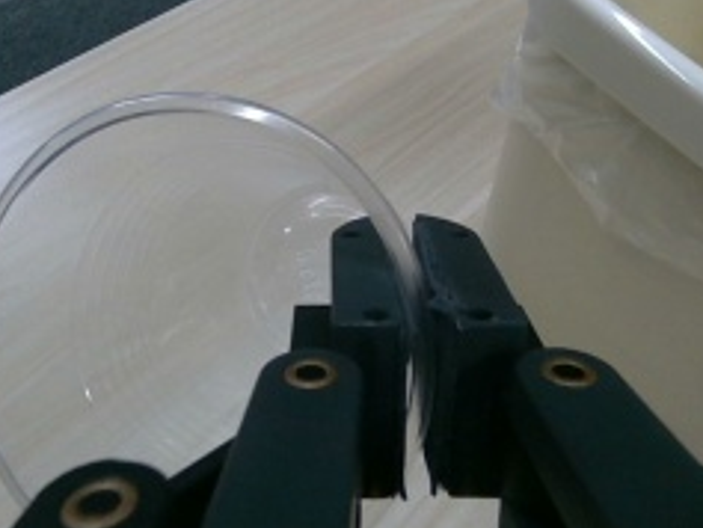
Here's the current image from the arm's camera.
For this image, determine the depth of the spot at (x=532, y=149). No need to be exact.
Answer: 0.21 m
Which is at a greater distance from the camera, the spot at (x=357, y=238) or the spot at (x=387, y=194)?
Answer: the spot at (x=387, y=194)
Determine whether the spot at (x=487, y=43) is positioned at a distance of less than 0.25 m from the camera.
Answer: no
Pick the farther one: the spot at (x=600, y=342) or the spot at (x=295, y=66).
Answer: the spot at (x=295, y=66)
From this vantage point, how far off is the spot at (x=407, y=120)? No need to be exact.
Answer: 0.34 m
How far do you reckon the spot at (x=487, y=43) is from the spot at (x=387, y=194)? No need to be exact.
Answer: 0.13 m
